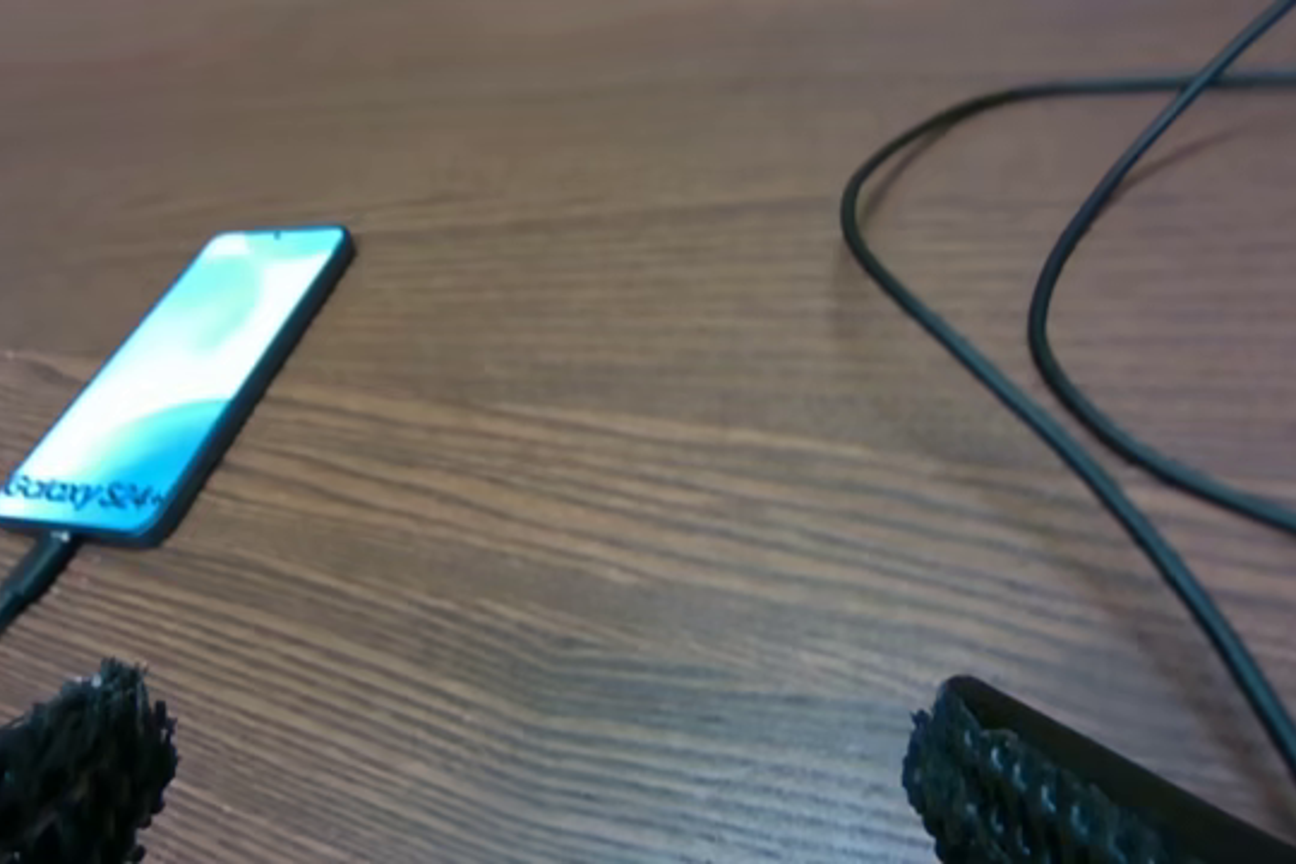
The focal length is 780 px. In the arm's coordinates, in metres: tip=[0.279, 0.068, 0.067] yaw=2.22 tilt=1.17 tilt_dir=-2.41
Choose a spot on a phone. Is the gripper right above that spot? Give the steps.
Phone: at (106, 483)
Spot straight below the gripper: below the image
Error right in the image ~ -0.166 m
Error up in the image ~ 0.119 m
Image right, in the arm's axes = (cos(yaw), sin(yaw)) = (cos(2.22), sin(2.22)) = (-0.605, 0.797)
Image up, in the arm's axes = (-sin(yaw), cos(yaw)) = (-0.797, -0.605)
Move = error right * image right + error up * image up = -0.166 * (-0.605, 0.797) + 0.119 * (-0.797, -0.605) = (0.006, -0.204) m
New position = tip + move = (0.279, 0.068) + (0.006, -0.204) = (0.285, -0.136) m
Distance to move = sqrt(0.006**2 + (-0.204)**2) = 0.204 m
Lined up (within 0.02 m)? 0.204 >= 0.02, so no
